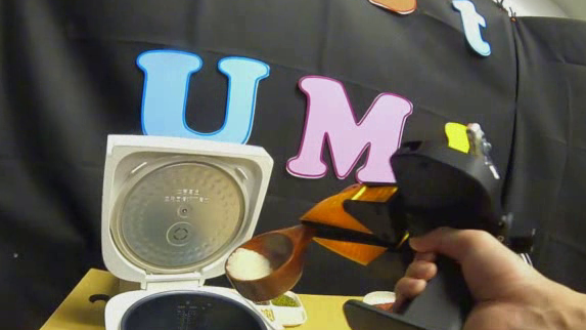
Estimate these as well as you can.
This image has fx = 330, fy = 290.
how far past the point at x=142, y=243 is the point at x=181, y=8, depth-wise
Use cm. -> about 31.2 cm
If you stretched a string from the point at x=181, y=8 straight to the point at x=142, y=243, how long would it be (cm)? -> about 67.7 cm
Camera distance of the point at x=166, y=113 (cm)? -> about 75.3 cm
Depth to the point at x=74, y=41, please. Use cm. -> about 65.0 cm
